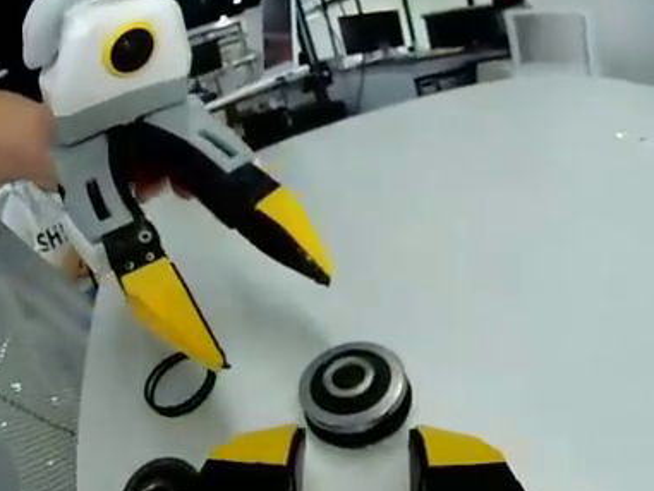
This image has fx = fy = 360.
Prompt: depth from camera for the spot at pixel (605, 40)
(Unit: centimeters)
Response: 147.1cm

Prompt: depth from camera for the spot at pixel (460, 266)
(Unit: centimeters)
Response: 20.1cm

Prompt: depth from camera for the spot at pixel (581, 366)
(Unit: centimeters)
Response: 12.0cm

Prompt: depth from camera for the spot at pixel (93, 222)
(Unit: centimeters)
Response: 13.0cm

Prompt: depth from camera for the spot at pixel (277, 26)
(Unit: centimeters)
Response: 72.7cm

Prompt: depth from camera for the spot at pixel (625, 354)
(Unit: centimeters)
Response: 11.4cm

